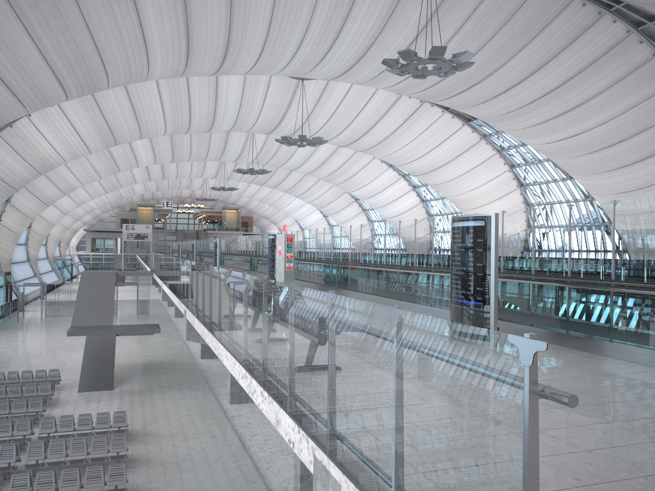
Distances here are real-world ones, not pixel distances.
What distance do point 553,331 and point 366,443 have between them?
236 inches

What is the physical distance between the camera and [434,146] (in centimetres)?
5103

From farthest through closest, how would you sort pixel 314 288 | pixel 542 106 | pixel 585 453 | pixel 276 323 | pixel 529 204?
pixel 529 204 > pixel 542 106 > pixel 314 288 > pixel 276 323 > pixel 585 453

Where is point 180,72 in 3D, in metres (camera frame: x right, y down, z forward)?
(-8.09, -9.54, 31.28)

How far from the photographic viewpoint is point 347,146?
2141 inches

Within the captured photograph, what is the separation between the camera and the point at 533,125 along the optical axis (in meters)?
37.7

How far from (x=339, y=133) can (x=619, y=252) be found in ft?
141

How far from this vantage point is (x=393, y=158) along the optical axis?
5484cm

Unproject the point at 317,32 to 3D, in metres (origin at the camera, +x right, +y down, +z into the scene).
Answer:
(-0.50, -10.84, 28.84)

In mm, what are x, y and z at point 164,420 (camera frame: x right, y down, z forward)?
(-5964, 6384, 20701)

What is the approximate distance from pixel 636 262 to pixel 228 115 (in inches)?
1614

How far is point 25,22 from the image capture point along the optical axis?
22849 mm

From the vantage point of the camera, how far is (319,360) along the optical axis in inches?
152

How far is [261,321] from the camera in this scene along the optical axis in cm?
555

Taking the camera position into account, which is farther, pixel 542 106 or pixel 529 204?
pixel 529 204

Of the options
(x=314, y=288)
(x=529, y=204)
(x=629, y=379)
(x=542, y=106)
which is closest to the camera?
(x=629, y=379)

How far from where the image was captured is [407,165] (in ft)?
182

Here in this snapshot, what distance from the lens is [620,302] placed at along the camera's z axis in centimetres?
726

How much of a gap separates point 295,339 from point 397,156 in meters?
50.8

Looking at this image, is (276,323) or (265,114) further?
(265,114)

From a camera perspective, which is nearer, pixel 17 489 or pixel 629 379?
pixel 629 379

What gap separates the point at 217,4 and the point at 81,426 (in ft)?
60.5

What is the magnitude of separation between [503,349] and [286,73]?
34.5 m
